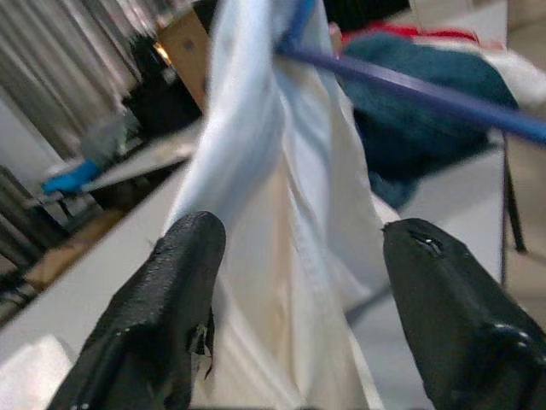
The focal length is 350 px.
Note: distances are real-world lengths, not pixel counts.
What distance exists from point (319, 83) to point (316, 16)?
0.97 inches

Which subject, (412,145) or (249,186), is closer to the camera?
(249,186)

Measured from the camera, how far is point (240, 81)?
113 mm

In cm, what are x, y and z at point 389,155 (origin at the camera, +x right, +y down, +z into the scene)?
(11.3, -5.1, 33.9)

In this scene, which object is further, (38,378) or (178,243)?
(38,378)

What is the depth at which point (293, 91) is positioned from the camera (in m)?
0.14

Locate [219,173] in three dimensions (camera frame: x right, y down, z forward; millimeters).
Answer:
(-18, -10, 110)

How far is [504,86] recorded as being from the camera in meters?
0.32

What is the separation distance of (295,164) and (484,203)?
0.759ft

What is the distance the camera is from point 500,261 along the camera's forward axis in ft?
0.79

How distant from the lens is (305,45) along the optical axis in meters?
0.13

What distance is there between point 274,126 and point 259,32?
32mm

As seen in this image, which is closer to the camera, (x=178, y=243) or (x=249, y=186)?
(x=178, y=243)

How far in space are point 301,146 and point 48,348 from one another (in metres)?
0.46

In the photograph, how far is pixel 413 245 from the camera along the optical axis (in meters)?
0.08

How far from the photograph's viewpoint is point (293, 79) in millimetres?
138

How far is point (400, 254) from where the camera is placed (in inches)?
3.50

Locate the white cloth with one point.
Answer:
(290, 196)
